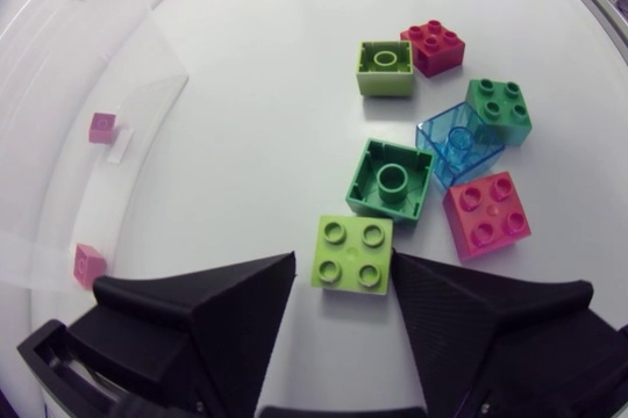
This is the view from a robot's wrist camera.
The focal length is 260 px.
what depth is the pink-red brick seen at column 490, row 215 at
Tell me briefly.

Approximately 9.9 centimetres.

what depth is the upturned dark green brick seen at column 391, row 179 at
Tell me briefly.

Approximately 11.9 centimetres.

what depth is the lime-green four-stud plastic brick seen at column 354, row 249 at
Tell me briefly.

Approximately 10.3 centimetres.

